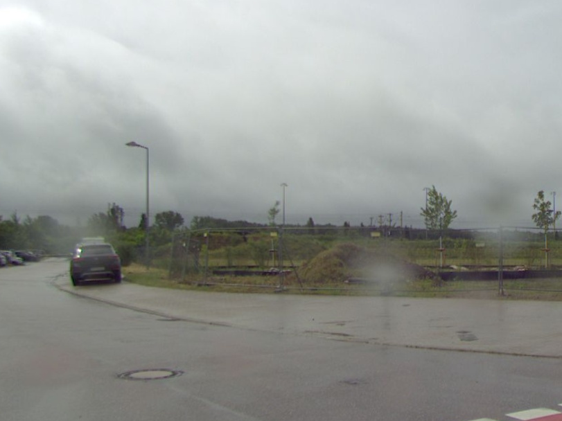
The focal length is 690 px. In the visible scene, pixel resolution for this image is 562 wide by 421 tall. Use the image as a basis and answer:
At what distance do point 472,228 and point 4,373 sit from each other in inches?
560

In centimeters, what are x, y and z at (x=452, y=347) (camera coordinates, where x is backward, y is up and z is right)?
(-1026, -204, 263)

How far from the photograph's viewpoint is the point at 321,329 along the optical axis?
45.0 feet

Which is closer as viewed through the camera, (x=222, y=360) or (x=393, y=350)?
(x=222, y=360)

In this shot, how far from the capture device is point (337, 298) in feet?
64.2

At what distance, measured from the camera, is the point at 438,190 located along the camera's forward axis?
5072 centimetres

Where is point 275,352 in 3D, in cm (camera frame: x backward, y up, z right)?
(-986, -195, -6)

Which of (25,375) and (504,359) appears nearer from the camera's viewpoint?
(25,375)

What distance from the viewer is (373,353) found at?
967 centimetres

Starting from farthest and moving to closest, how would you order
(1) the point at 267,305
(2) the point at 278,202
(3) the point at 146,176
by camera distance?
(2) the point at 278,202 → (3) the point at 146,176 → (1) the point at 267,305

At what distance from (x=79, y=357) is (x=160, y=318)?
7.20 meters

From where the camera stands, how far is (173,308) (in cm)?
1872

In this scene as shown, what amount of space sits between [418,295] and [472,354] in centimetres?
1041

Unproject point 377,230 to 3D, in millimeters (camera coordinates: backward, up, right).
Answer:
(-20377, -588, 2891)

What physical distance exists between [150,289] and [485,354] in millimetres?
16876

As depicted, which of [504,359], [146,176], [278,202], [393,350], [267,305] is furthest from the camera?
[278,202]

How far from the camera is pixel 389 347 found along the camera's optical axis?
10.3 meters

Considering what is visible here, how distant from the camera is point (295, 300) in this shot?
19391 mm

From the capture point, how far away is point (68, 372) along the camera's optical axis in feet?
27.2

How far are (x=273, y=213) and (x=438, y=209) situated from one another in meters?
13.4

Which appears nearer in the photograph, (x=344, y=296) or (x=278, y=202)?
(x=344, y=296)

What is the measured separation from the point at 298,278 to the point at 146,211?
17554mm

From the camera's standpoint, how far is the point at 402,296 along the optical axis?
1925 cm
